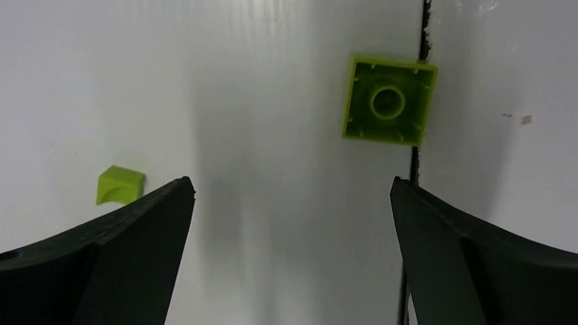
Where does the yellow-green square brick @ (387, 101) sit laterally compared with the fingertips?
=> 3.9 cm to the right.
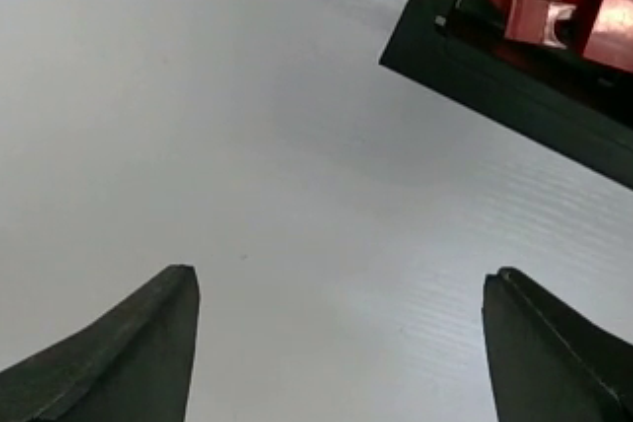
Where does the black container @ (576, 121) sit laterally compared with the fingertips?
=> 6.8 cm to the right.
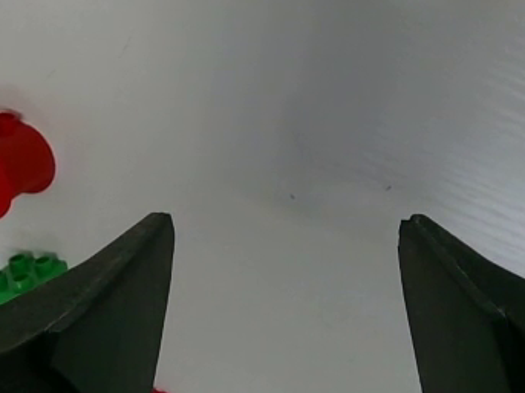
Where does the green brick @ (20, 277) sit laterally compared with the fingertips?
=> 13.3 cm to the left.
